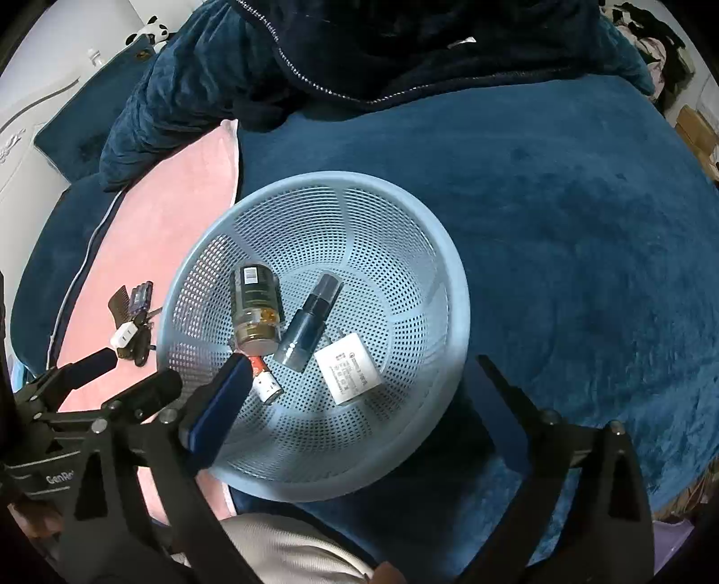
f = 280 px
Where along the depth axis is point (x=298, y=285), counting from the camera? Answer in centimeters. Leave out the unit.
24.9
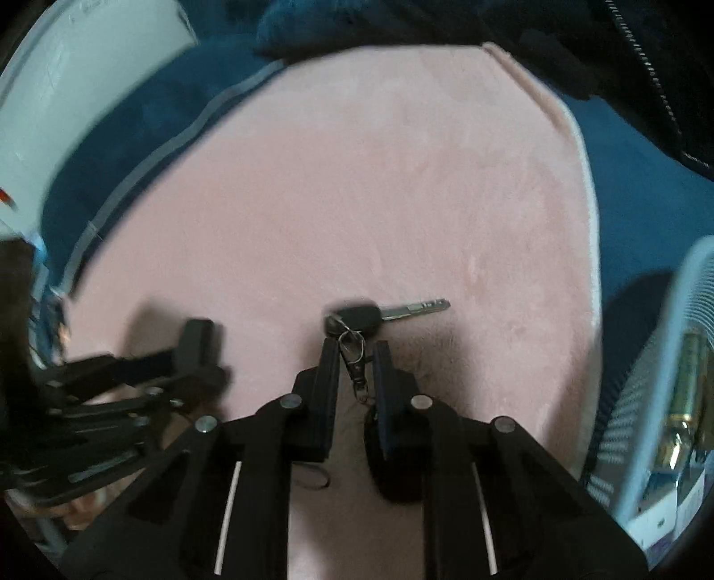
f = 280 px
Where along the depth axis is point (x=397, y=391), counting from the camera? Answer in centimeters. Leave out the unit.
8.6
